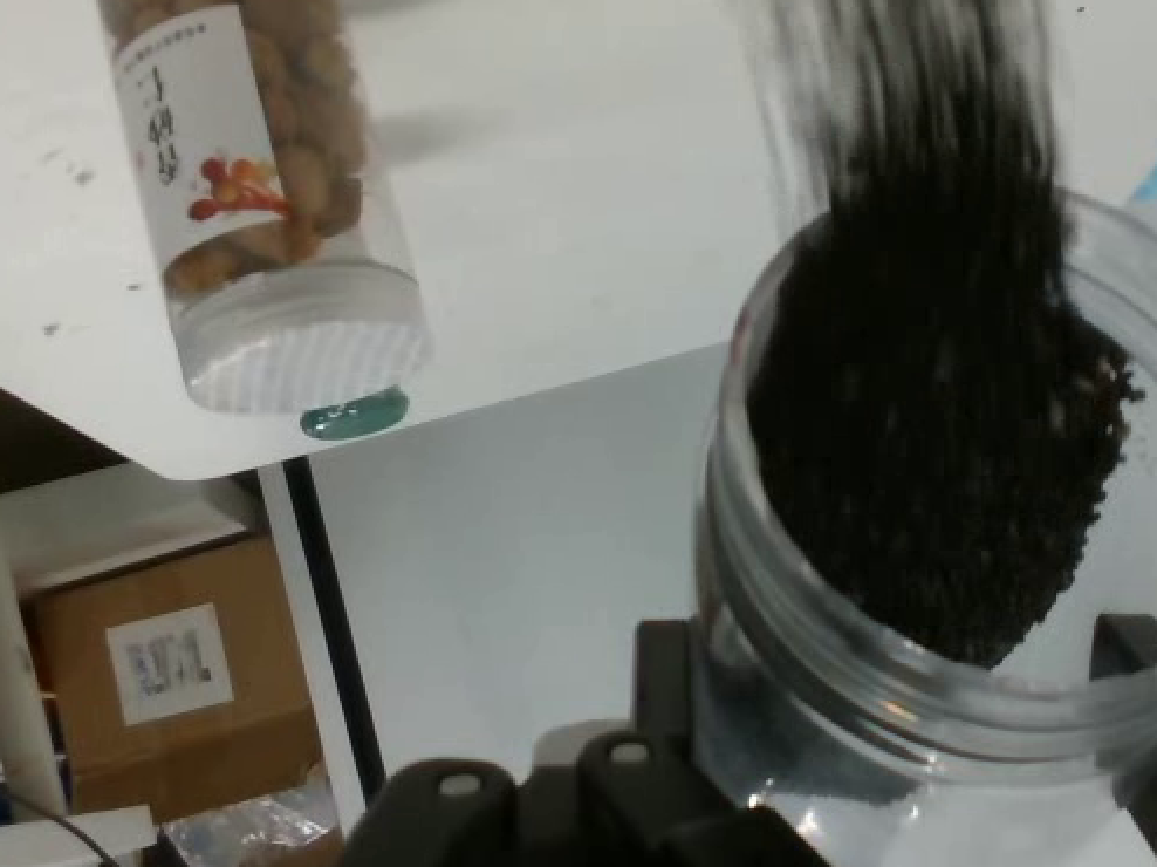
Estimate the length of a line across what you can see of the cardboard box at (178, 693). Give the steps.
True span ≈ 24.0 cm
Edge pixels: (148, 571), (207, 810)
Span in pixels = sqrt((207 - 148)^2 + (810 - 571)^2) = 246 px
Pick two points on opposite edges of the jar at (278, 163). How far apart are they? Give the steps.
True span ≈ 5.9 cm
Edge pixels: (140, 196), (368, 142)
Span in pixels = sqrt((368 - 140)^2 + (196 - 142)^2) = 234 px
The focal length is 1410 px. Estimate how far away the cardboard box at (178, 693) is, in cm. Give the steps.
Distance = focal length * true span / span in pixels = 1410 * 24.0 / 246 = 137.6 cm
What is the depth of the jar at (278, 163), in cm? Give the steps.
Distance = focal length * true span / span in pixels = 1410 * 5.9 / 234 = 35.6 cm
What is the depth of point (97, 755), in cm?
138.5
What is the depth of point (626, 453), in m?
1.02
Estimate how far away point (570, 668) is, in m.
1.04
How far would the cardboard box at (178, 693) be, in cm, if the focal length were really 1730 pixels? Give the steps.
Distance = focal length * true span / span in pixels = 1730 * 24.0 / 246 = 168.8 cm
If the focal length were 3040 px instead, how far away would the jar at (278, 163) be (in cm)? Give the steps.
Distance = focal length * true span / span in pixels = 3040 * 5.9 / 234 = 76.6 cm
